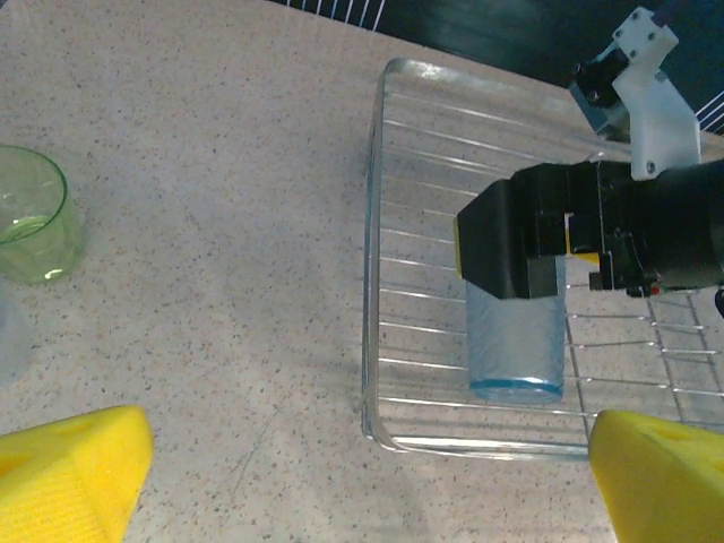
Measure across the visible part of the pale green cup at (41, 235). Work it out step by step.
Physical size ≈ 9.0 cm
Edges: (41, 155), (41, 282)
Size in the image = 282 − 155 = 127 px
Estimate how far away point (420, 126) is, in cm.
50.5
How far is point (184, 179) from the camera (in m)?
0.391
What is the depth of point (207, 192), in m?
0.392
